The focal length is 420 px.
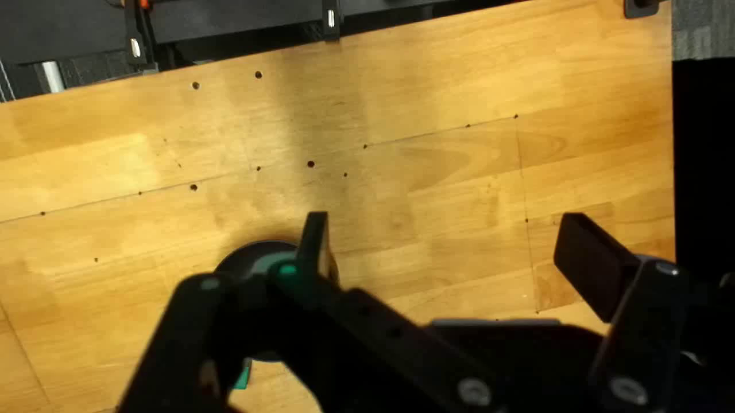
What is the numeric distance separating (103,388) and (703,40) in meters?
2.045

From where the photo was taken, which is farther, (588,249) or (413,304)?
(413,304)

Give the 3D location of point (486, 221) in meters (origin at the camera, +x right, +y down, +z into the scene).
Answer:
(0.171, 0.021, 0.615)

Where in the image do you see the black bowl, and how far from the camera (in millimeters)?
[242,261], 578 millimeters

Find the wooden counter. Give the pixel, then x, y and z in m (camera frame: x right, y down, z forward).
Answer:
(448, 171), at (0.113, -0.051, 0.598)

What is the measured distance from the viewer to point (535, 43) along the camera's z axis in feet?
1.884

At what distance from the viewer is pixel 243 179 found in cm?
58.0

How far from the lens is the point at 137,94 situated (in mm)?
550

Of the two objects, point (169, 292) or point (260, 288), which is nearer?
point (260, 288)

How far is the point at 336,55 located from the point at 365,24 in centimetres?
6.7

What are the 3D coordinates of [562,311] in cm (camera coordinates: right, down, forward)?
(29.9, 16.0, 65.1)

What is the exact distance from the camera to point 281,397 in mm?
643

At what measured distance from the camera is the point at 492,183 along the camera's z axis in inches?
23.84

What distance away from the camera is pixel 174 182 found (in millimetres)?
575

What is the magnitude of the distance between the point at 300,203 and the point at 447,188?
210 millimetres

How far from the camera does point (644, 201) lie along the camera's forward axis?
62.9 centimetres

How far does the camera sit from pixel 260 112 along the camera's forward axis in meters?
0.565

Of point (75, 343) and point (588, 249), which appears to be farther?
point (75, 343)

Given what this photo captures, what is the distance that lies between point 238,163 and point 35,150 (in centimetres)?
26.0
